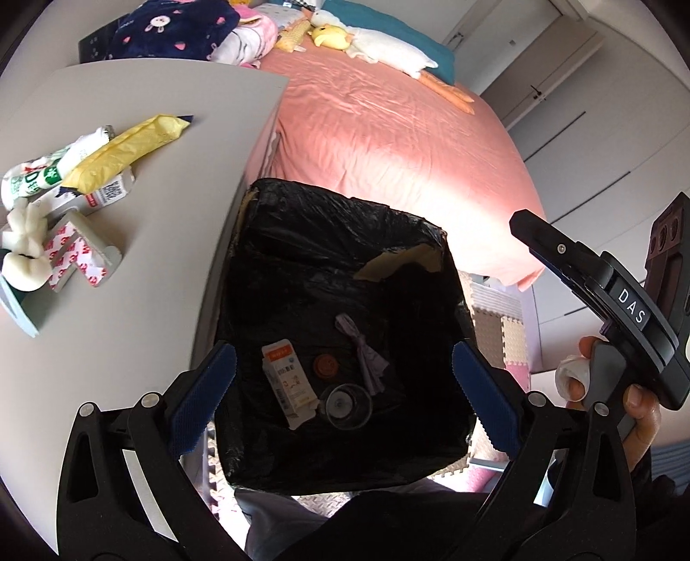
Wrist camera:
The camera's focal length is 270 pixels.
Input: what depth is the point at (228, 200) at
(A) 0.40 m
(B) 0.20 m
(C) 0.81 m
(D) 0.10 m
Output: B
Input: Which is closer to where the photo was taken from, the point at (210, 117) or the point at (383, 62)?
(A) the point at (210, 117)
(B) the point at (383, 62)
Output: A
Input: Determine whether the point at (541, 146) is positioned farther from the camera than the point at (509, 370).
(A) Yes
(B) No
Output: A
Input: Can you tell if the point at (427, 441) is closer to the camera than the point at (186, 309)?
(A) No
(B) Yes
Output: A
